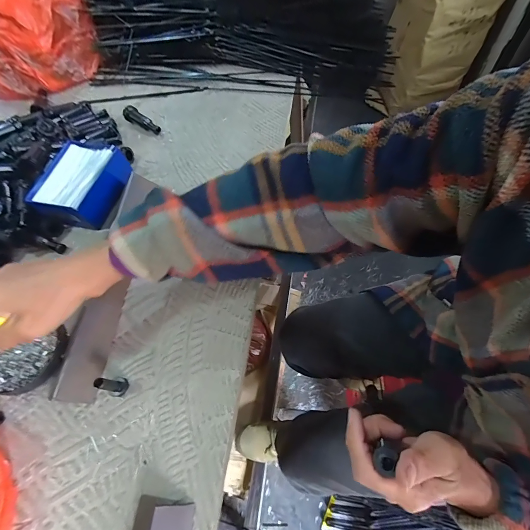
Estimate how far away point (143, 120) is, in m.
0.48
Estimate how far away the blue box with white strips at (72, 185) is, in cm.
41.0
